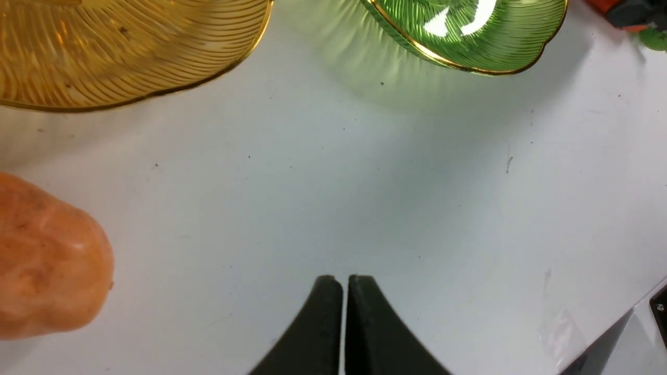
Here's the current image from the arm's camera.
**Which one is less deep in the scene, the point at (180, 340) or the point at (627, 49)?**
The point at (180, 340)

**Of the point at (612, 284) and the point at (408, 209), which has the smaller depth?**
The point at (408, 209)

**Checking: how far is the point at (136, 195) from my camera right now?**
262 millimetres

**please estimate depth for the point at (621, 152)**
515 millimetres

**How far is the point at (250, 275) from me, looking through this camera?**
288 millimetres

